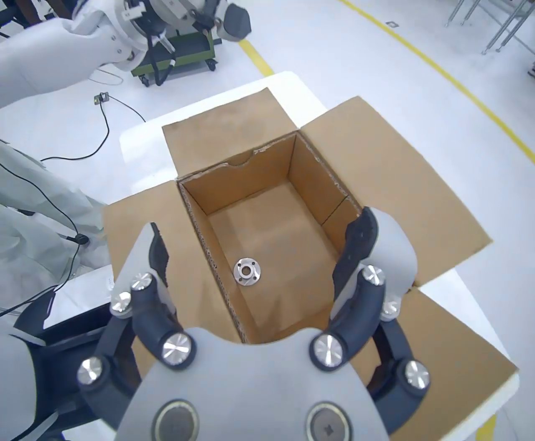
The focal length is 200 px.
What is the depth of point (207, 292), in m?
0.259
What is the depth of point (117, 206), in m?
0.304
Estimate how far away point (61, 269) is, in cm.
90.6
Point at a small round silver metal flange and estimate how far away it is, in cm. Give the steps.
Pixel: (247, 272)
Edge pixels: (247, 257), (247, 285)
Span in the image = 285 − 257 = 28 px
Physical span ≈ 5.6 cm
Distance = focal length × physical span ÷ span in the image = 200 × 5.6 ÷ 28 = 40.0 cm
